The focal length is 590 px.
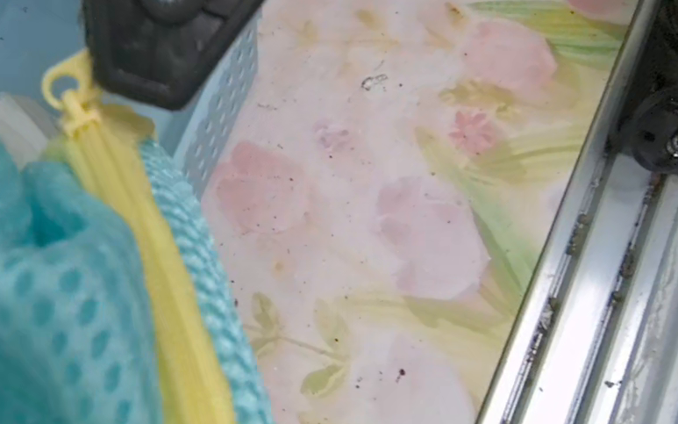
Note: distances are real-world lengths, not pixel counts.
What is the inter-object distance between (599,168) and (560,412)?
14.5 cm

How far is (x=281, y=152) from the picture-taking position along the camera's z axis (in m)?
0.386

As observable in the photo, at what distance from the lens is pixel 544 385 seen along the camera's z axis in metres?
0.349

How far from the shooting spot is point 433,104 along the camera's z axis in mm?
403

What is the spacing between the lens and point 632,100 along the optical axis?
39.9cm

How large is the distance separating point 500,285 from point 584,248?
0.056m

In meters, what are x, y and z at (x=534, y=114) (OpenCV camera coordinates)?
(0.123, -0.058, 0.405)

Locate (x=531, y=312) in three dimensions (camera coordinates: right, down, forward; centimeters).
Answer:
(10.9, 5.5, 36.2)

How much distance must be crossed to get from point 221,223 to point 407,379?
5.57 inches

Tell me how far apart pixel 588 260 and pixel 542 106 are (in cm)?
9.8

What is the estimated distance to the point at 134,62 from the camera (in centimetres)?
9.0

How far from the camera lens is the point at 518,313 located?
0.362 m

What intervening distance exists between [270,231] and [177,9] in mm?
281

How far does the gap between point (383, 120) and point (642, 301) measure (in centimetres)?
18.1

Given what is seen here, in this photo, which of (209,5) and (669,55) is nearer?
(209,5)

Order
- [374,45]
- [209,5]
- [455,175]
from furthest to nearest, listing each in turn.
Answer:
1. [374,45]
2. [455,175]
3. [209,5]

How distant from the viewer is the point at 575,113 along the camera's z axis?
407 millimetres

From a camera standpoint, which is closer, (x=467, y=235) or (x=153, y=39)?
(x=153, y=39)

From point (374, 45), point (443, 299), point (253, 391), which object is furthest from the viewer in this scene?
point (374, 45)

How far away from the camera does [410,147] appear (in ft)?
1.287

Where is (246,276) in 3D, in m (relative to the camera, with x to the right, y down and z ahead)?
(-0.059, 0.037, 0.357)

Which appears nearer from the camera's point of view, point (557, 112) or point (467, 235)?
point (467, 235)

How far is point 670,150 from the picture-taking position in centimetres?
38.5
